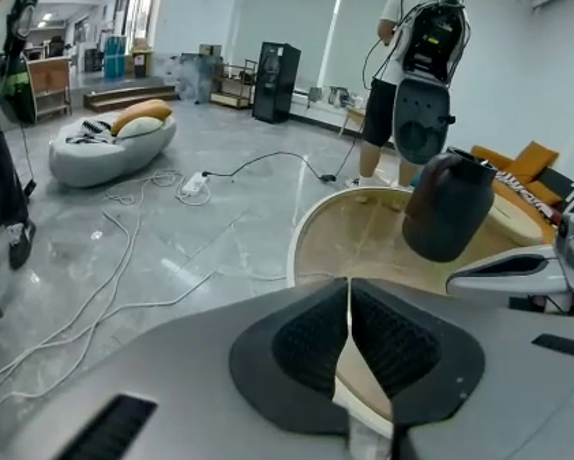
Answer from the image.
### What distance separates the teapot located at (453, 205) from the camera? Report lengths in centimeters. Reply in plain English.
Measured from the camera, the teapot located at (453, 205) is 25.2 centimeters away.

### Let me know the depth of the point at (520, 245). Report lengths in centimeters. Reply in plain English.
The point at (520, 245) appears at a camera distance of 26.4 centimeters.

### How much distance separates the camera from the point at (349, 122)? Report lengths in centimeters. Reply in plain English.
In camera coordinates, the point at (349, 122) has a depth of 258.9 centimeters.

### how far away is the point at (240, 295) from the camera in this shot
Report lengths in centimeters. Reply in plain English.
The range from the camera to the point at (240, 295) is 77.7 centimeters.

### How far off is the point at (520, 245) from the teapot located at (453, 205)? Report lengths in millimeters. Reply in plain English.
The point at (520, 245) lies at a distance from the teapot located at (453, 205) of about 234 millimeters.

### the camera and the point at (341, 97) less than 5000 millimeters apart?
Yep.

